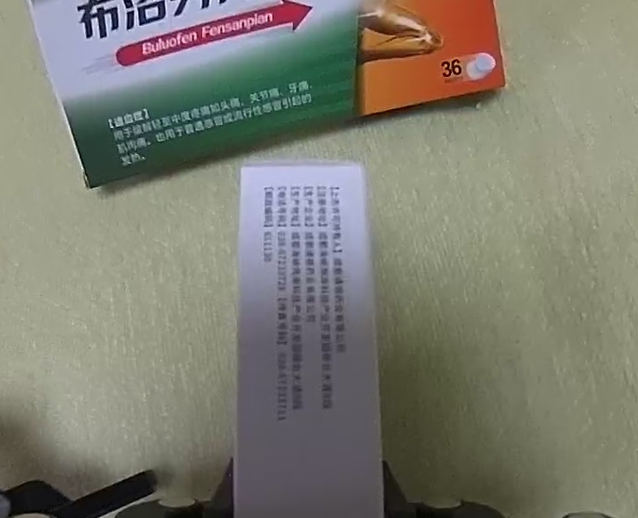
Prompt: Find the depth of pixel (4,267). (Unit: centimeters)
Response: About 22.9 centimeters.

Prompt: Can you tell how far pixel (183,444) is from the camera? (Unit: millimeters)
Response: 183 millimeters.

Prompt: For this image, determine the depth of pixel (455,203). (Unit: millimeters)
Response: Somewhere near 204 millimeters.

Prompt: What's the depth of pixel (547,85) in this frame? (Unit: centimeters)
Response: Roughly 21.5 centimeters from the viewpoint.

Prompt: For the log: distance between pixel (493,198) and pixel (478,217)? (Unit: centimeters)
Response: Approximately 0.8 centimeters.

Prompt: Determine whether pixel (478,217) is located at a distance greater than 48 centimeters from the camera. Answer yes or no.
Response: no

